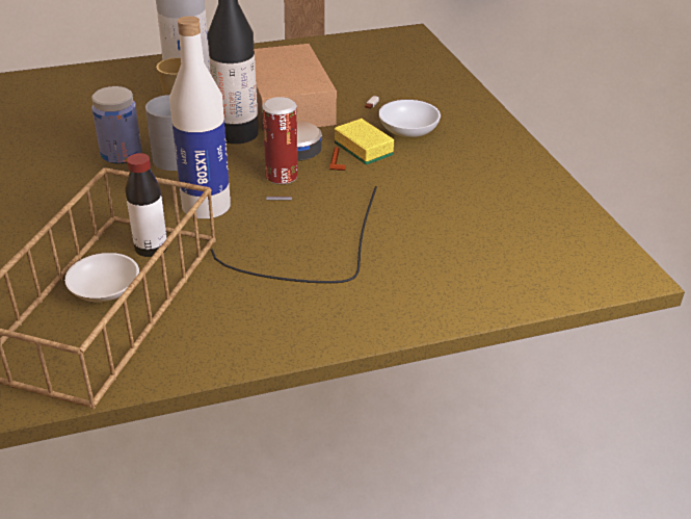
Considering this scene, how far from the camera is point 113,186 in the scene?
1405mm

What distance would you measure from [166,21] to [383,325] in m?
0.764

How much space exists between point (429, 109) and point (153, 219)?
1.942ft

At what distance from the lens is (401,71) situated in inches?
69.34

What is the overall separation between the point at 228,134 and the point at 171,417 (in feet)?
2.862

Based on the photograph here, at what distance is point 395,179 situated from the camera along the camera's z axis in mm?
1437

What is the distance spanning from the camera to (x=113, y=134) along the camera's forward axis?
142.0cm

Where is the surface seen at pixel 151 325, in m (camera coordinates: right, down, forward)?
(-0.253, 0.085, 1.130)

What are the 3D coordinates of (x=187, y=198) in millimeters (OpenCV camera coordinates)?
(-241, -93, 1323)

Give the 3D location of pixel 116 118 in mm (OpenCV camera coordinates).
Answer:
(-370, -228, 1404)

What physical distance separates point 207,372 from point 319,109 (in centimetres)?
64.0

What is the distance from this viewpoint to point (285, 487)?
76.63 inches

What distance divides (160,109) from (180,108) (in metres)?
0.239

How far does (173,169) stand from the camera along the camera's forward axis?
1.445 metres

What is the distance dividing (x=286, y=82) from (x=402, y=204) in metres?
0.351

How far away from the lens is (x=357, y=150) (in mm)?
1473

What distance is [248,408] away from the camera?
7.001 feet

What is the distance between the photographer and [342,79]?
5.667 feet
